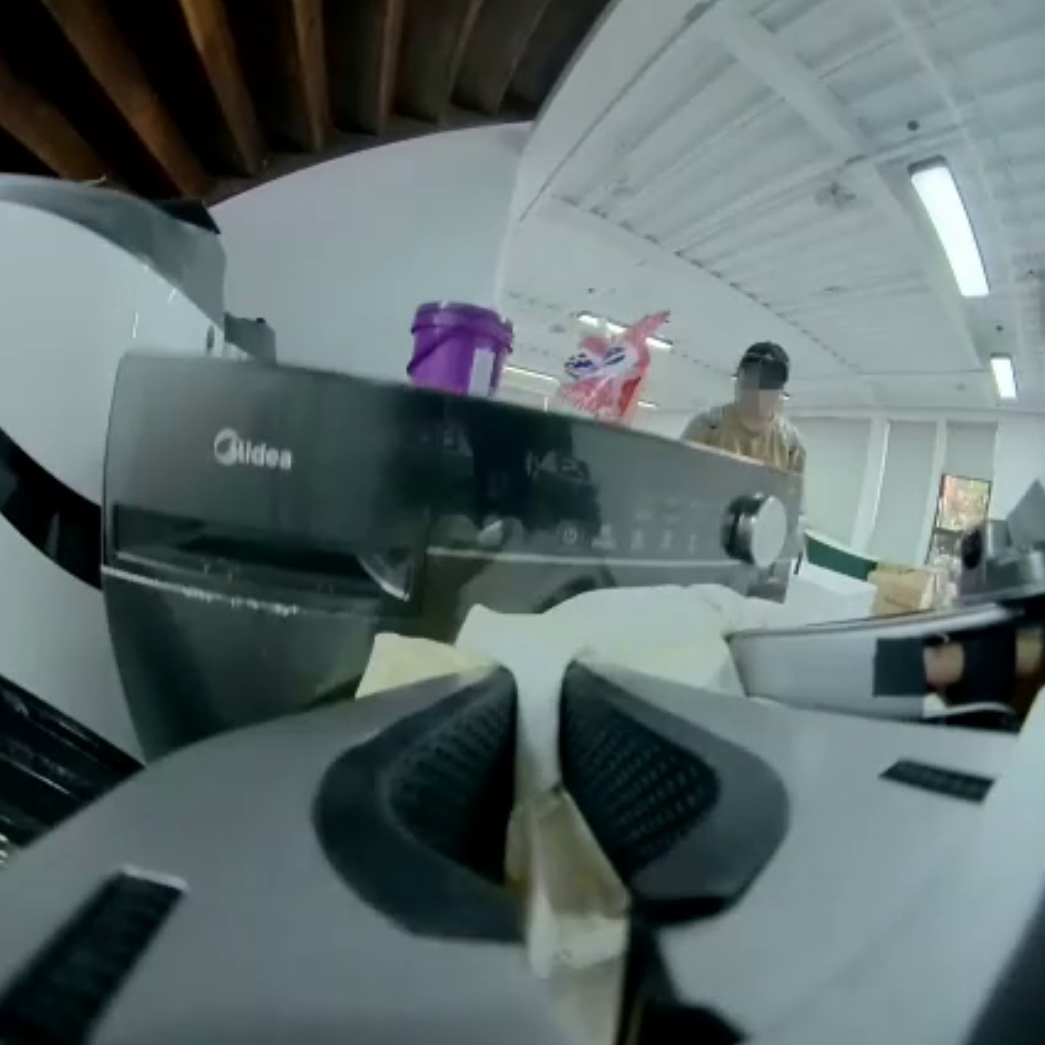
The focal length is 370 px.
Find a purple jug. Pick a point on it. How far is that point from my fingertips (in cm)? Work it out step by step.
Where the fingertips would meet: at (558, 651), depth ≈ 11.0 cm
Purple jug: at (462, 346), depth ≈ 50.4 cm
Ahead = object depth − fingertip depth = 50.4 − 11.0 = 39.4 cm
Right of the fingertips ≈ -10.8 cm
Down from the fingertips ≈ -24.4 cm
Straight-line distance = √(ahead² + right² + down²) = √(39.4² + (-10.8)² + (-24.4)²) = 47.6 cm
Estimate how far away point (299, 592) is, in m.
0.176
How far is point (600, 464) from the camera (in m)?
0.233
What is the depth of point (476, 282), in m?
1.541
